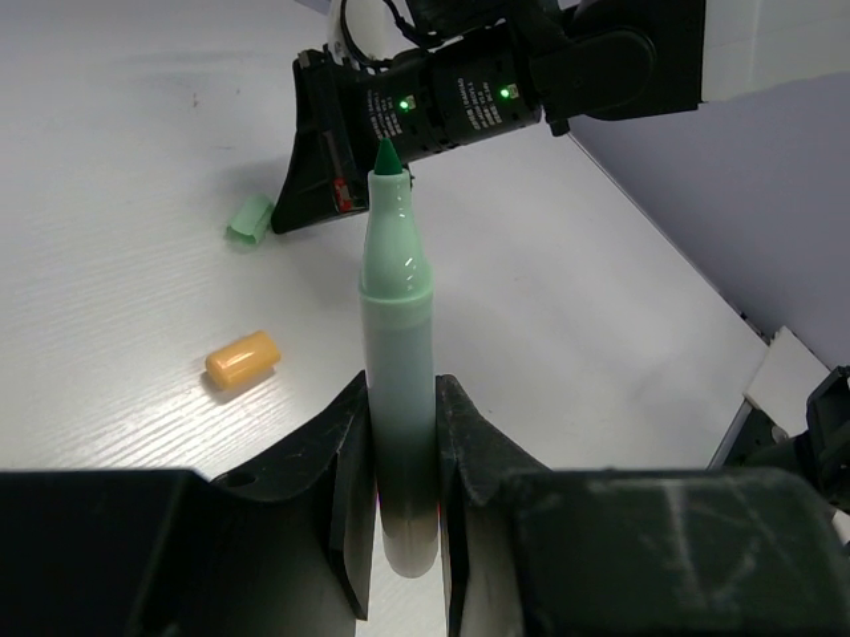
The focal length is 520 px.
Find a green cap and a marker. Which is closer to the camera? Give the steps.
Green cap: at (249, 219), depth ≈ 37.7 cm
Marker: at (399, 332), depth ≈ 9.9 cm
Comparison: 9.9 < 37.7
Closer to the camera: marker
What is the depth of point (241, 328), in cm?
33.4
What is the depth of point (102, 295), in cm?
30.6
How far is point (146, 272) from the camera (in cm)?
32.6
